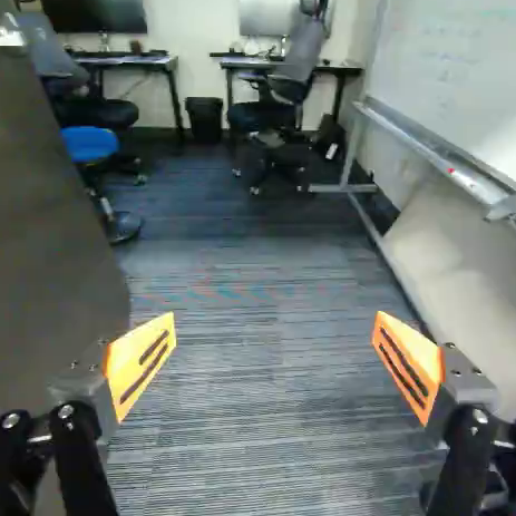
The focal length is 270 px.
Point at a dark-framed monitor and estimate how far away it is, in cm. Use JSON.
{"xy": [76, 6], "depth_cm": 209.3}
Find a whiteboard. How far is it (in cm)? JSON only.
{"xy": [502, 65], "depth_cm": 73.6}
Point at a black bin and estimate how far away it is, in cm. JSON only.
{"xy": [205, 109], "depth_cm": 265.9}
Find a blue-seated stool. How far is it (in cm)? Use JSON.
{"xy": [91, 145], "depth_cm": 122.0}
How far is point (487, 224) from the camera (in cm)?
95.8
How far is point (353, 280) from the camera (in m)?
1.418
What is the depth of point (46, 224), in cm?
64.7
